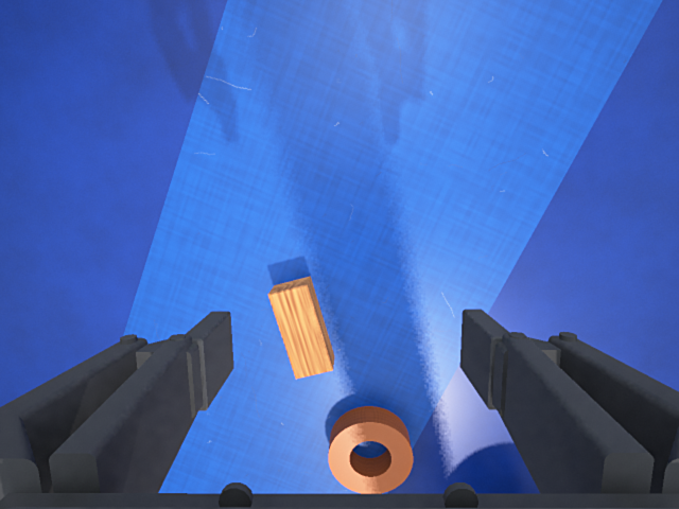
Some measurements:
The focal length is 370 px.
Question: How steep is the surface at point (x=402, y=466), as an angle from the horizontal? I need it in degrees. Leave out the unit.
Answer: 0

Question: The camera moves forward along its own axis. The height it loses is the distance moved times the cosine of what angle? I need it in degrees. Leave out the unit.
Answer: 13

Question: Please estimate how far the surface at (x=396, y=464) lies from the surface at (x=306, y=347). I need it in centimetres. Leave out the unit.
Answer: 11.8

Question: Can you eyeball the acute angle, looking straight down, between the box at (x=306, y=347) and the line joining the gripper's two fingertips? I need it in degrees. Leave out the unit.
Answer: 75

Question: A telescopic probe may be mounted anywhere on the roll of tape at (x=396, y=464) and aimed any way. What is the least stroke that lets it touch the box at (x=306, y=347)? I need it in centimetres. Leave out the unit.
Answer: 4.8

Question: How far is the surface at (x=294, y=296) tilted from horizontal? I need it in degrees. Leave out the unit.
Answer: 0

